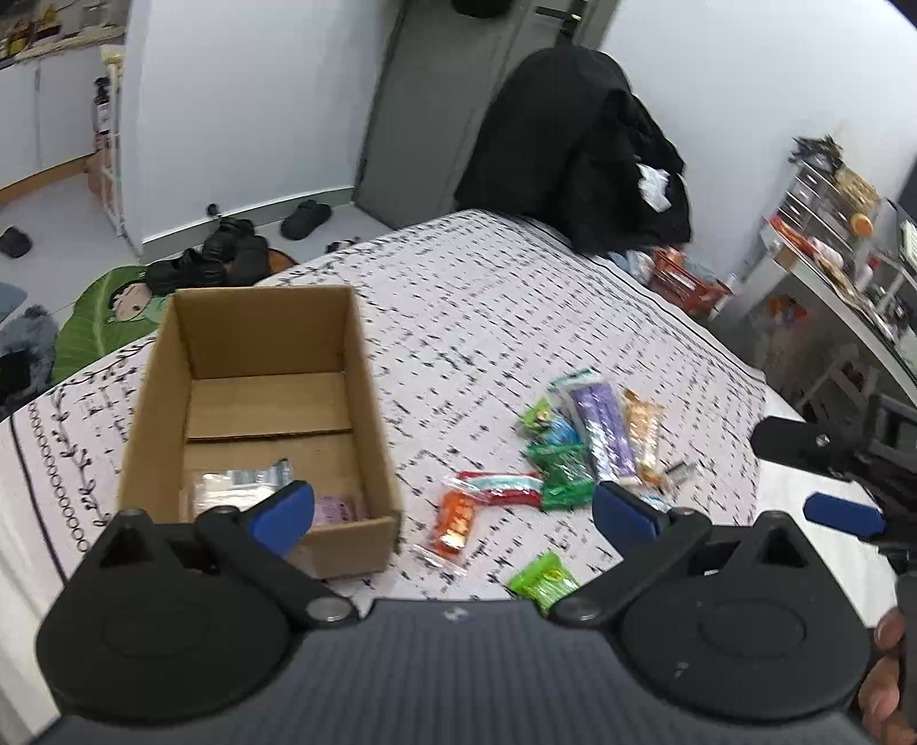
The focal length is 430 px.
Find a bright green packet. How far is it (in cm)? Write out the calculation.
Position in the image: (568, 487)
Endpoints: (543, 479), (589, 467)
Size in the image = √((589 − 543)² + (479 − 467)²) = 48 px
Real size ≈ 3.9 cm
Distance = focal length × real size / size in the image = 430 × 3.9 / 48 = 34.9 cm
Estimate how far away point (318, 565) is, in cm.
21.4
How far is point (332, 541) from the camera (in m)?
0.20
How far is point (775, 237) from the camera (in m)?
0.60
